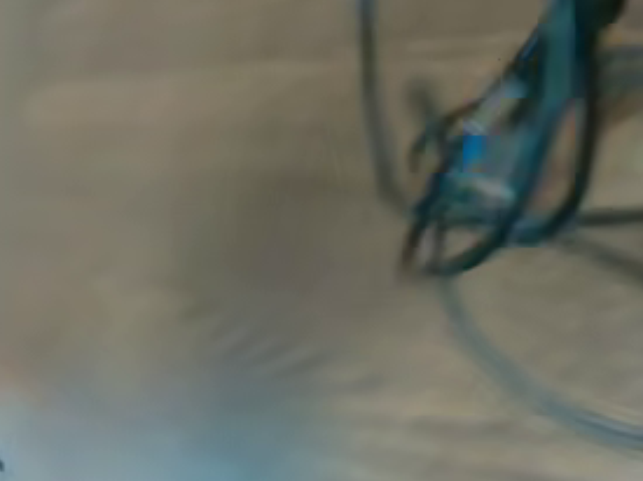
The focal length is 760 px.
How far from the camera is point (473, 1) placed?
0.349 metres

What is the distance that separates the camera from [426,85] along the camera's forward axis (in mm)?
363

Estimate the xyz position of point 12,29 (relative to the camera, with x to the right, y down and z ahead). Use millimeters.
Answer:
(-329, -226, 809)

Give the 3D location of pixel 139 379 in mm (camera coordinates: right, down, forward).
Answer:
(-124, 94, 523)

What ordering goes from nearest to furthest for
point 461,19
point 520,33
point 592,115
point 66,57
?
point 592,115 < point 520,33 < point 461,19 < point 66,57

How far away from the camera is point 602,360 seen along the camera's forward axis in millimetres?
275

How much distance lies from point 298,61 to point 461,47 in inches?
4.85

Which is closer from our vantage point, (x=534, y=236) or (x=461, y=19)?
(x=534, y=236)

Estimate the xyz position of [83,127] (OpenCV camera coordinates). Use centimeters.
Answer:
(-20.8, -10.0, 66.7)

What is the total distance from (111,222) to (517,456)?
0.394m

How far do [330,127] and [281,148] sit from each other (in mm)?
42

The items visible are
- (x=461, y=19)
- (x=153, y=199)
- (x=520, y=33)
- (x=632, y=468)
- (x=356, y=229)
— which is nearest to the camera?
(x=632, y=468)

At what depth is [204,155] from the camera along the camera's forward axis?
50.6 centimetres

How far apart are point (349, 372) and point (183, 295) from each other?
0.538 ft

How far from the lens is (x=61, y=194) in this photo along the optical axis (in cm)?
67.3

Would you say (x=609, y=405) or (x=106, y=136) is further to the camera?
(x=106, y=136)

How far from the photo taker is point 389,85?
15.08 inches

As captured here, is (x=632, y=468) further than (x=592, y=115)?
No

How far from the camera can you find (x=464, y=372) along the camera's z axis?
321 mm

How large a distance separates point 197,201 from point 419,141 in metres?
0.192

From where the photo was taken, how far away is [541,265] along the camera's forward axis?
0.301 meters

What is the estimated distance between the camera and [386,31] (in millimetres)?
391

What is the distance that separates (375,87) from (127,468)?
0.306m
